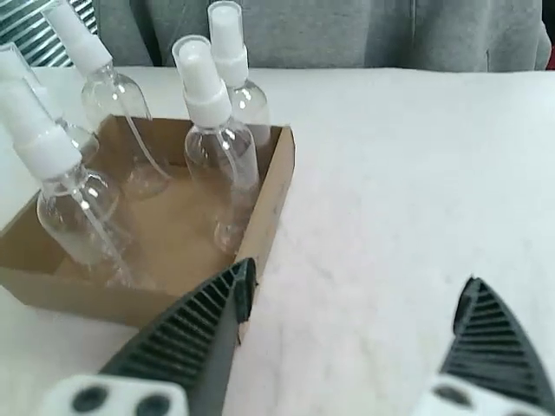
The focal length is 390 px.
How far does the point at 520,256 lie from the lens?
0.857 feet

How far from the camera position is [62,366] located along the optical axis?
23.5 centimetres

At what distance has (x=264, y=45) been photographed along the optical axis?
1.652ft

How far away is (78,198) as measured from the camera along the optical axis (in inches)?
7.70

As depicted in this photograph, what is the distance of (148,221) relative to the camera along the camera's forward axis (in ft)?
1.051

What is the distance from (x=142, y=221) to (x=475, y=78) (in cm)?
35.9

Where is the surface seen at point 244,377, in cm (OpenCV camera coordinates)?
(-2.2, 9.5, 22.1)

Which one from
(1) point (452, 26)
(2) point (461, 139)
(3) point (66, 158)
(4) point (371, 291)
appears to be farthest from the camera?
(1) point (452, 26)

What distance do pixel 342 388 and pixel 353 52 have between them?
42.2 centimetres

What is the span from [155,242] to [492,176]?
0.270 meters

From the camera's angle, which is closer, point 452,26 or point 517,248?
point 517,248

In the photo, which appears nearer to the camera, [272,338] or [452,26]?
[272,338]

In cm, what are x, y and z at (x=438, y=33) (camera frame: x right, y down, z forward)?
(19.2, -21.7, 48.6)

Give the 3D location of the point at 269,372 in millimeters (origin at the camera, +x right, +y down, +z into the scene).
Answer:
(-8, 93, 221)

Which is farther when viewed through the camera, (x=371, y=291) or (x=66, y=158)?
(x=371, y=291)

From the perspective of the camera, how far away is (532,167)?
1.052ft

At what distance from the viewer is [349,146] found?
0.346 meters

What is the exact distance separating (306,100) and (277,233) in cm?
17.6

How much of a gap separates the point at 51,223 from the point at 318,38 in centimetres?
40.3

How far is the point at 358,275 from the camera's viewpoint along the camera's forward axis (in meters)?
0.260

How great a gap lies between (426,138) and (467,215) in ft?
0.301

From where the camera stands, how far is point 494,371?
78 mm

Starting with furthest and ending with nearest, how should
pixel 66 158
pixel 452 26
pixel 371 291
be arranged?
1. pixel 452 26
2. pixel 371 291
3. pixel 66 158
